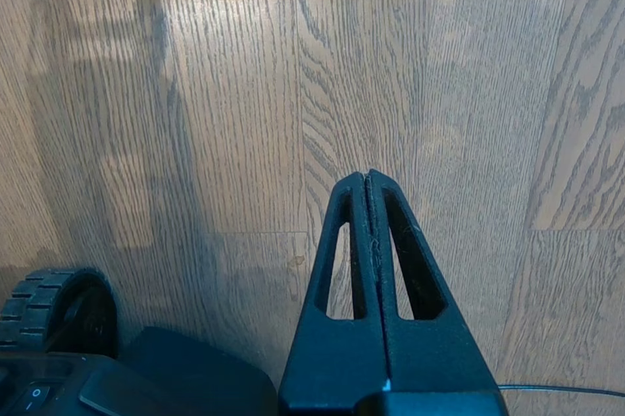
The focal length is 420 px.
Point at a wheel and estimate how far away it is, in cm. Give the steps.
Location: (58, 310)
Edge pixels: (2, 307), (116, 313)
Apparent span = sqrt((116 - 2)**2 + (313 - 307)**2) = 114 px
Actual span ~ 12.7 cm
Distance from the camera = focal length * actual span / apparent span = 420 * 12.7 / 114 = 46.8 cm
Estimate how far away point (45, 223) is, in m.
0.504
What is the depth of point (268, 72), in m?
0.423
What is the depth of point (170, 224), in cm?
49.8
